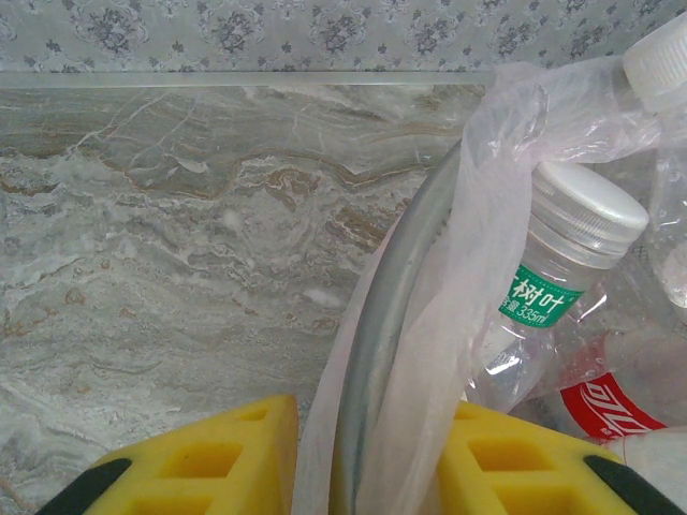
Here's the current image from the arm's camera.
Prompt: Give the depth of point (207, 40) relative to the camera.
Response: 0.443 metres.

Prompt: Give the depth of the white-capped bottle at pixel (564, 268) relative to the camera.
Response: 0.138 metres.

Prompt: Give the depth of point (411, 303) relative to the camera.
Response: 0.075 metres.

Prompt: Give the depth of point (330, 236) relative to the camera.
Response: 0.402 metres.

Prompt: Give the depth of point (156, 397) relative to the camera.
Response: 0.316 metres.

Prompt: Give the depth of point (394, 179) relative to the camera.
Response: 0.446 metres.

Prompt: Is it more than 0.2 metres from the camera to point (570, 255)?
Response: No.

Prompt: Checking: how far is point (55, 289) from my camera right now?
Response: 0.334 metres.

